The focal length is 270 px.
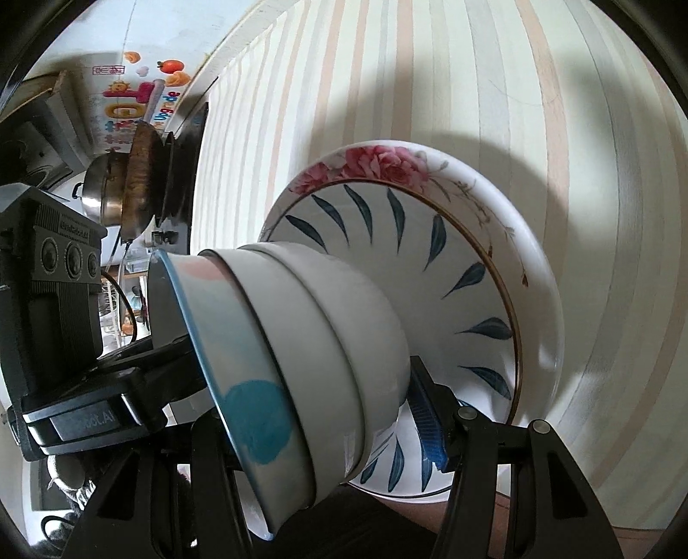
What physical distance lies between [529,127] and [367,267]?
0.109 meters

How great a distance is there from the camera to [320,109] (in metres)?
0.173

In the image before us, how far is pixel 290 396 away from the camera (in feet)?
0.205

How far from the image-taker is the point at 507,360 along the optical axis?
8.6cm

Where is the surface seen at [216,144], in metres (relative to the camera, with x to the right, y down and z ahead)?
(-0.199, -0.238, 0.335)

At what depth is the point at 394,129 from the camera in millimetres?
133

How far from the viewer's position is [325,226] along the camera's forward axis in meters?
0.137

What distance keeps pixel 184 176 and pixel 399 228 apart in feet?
1.812

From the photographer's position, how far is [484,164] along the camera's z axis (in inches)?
4.04

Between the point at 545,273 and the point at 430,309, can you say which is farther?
the point at 430,309

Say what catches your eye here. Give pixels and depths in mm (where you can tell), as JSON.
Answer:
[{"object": "wooden board", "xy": [142, 172], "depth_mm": 358}, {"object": "leaf plate", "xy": [439, 267]}, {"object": "steel pot", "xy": [103, 189]}, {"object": "rose plate", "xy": [533, 275]}]

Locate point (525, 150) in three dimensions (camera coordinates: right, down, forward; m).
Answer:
(0.084, -0.067, 0.086)

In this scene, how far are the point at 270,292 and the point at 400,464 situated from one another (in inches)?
4.79

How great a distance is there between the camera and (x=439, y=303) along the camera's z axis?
104mm

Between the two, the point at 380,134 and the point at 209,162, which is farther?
the point at 209,162

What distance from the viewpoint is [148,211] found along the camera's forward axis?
420 mm

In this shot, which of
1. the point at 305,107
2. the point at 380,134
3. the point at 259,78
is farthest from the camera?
the point at 259,78

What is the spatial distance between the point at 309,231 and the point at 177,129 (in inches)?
34.12
